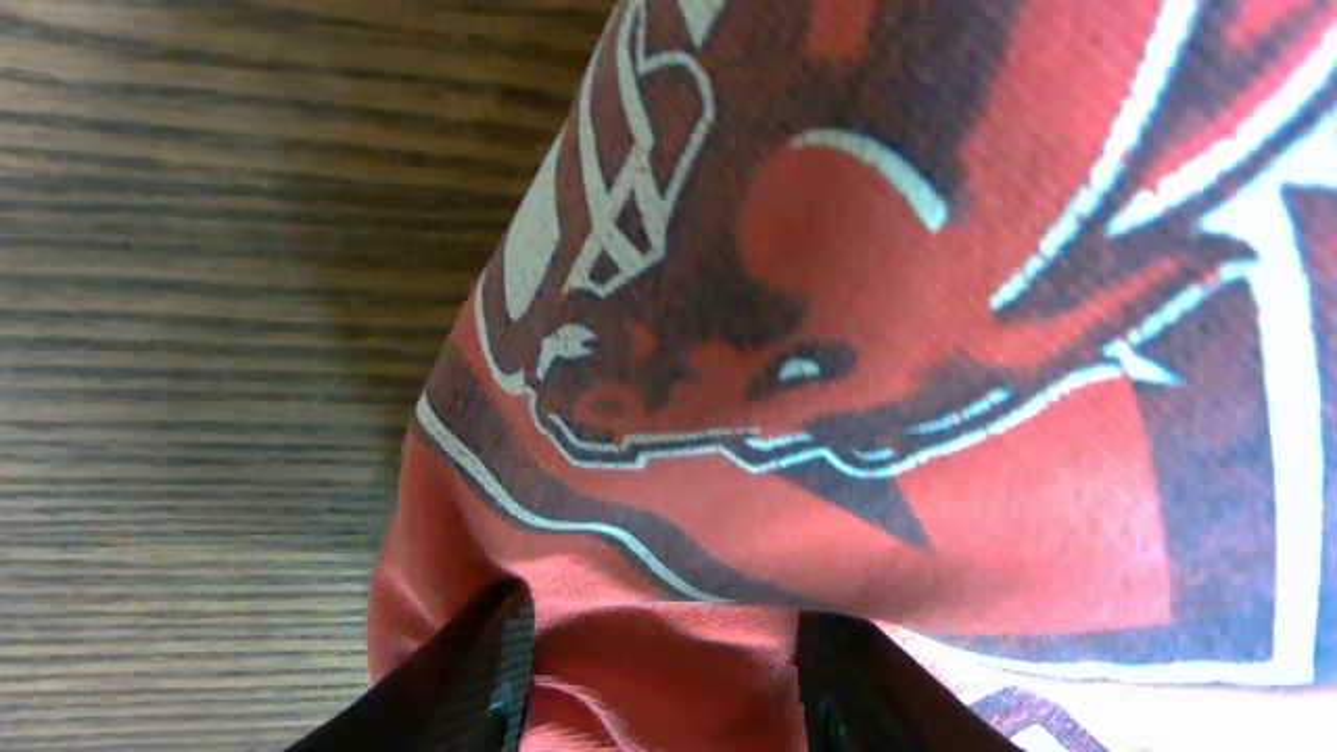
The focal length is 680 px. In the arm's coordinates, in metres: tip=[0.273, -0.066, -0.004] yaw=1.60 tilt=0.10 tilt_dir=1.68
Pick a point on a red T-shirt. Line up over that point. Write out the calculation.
Red T-shirt: pixel (888, 362)
Spot straight below the gripper: (664, 617)
Error right in the picture ≈ 0.022 m
Error up in the picture ≈ 0.042 m
Picture right, in the arm's axes = (cos(yaw), sin(yaw)) = (cos(1.60), sin(1.60)) = (-0.029, 1.000)
Picture up, in the arm's axes = (-sin(yaw), cos(yaw)) = (-1.000, -0.029)
Move = error right × picture right + error up × picture up = 0.022 × (-0.029, 1.000) + 0.042 × (-1.000, -0.029) = (-0.043, 0.021) m
Target = tip + move = (0.273, -0.066) + (-0.043, 0.021) = (0.230, -0.045) m
Length of the move = √((-0.043)² + 0.021²) = 0.048 m
Lined up before moving (within 0.02 m)? 0.048 ≥ 0.02, so no
